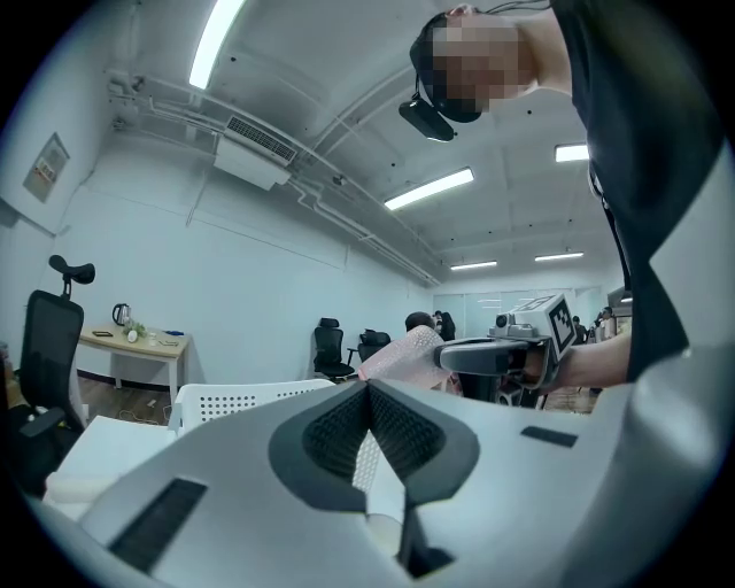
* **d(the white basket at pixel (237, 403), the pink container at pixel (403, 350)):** 0.40 meters.
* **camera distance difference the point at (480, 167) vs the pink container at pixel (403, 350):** 2.01 meters.
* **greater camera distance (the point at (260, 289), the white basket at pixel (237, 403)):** The point at (260, 289).
